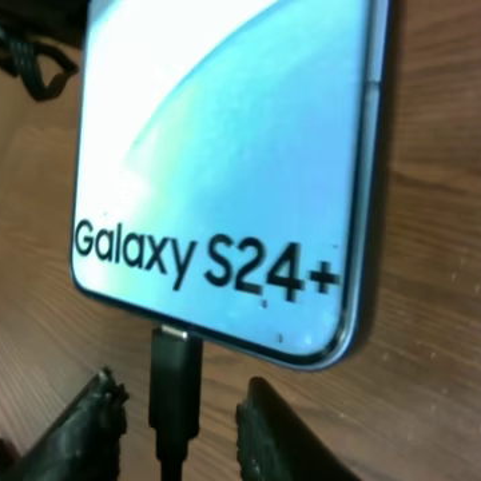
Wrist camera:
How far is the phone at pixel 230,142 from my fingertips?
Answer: 0.056 m.
